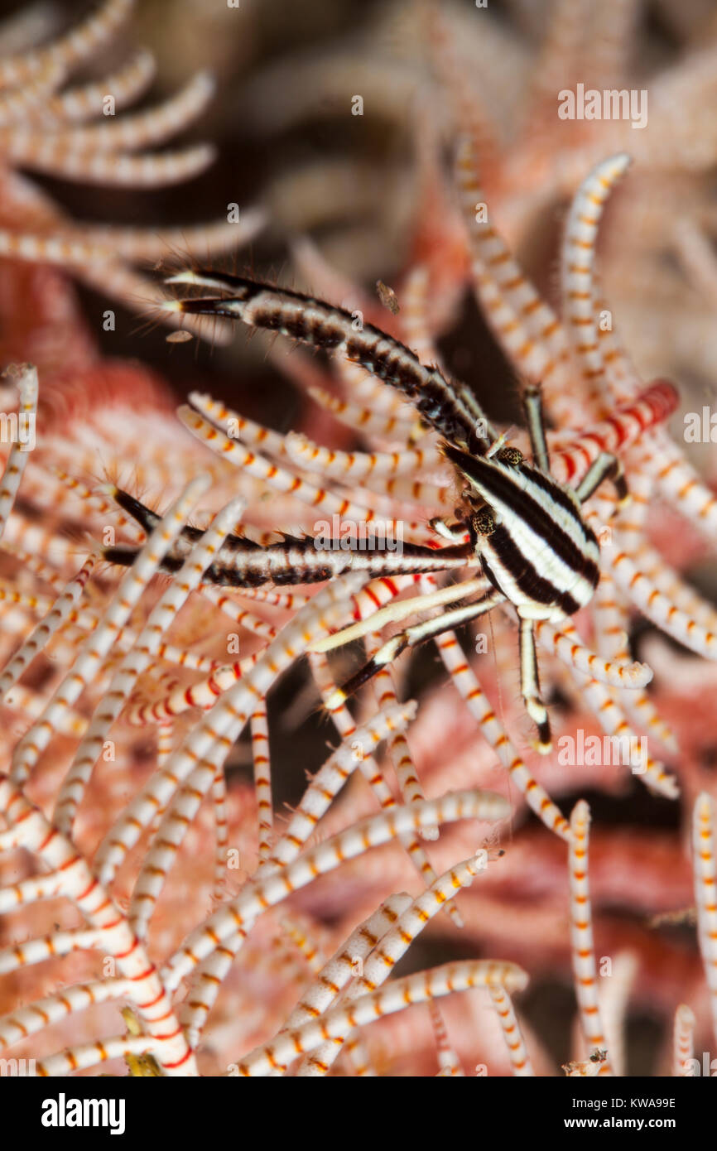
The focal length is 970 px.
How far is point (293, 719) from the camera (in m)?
0.07
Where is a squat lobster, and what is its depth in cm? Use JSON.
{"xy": [492, 501], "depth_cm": 5.1}
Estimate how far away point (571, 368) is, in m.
0.07
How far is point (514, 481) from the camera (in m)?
0.05
